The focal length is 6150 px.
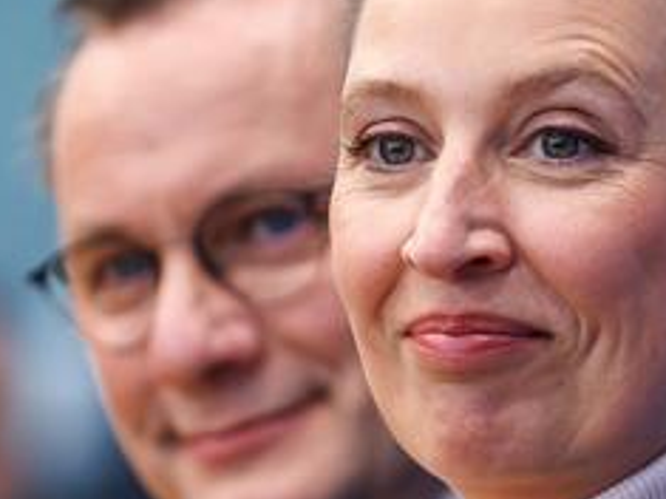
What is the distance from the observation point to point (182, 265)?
4117 millimetres

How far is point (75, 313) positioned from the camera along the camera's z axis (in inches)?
168

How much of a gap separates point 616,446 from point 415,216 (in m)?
0.16

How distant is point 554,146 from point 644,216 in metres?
0.07

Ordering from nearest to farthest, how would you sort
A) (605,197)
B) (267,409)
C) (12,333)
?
(605,197) → (267,409) → (12,333)

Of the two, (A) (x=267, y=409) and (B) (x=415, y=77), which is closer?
(B) (x=415, y=77)

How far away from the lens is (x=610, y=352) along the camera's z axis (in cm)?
314

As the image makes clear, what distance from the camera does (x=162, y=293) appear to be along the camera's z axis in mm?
4110

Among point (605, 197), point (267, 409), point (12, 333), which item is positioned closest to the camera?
point (605, 197)

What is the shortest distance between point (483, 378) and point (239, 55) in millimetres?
1036

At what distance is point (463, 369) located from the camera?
3157 mm

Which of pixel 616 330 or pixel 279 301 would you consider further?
pixel 279 301

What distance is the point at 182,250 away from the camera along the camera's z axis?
4114 mm

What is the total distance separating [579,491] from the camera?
3.19 meters

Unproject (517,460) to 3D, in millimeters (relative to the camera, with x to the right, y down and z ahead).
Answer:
(94, 108, 3147)

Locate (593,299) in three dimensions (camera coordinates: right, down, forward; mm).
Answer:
(132, 25, 3121)

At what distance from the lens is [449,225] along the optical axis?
10.3 ft

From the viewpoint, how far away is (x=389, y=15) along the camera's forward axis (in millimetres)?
3263

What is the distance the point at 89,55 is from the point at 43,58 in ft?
29.0

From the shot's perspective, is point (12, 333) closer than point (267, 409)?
No

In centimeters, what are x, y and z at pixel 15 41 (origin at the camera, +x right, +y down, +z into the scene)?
(-67, -44, 1309)

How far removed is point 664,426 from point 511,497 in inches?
3.5

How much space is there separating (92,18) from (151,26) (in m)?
0.10
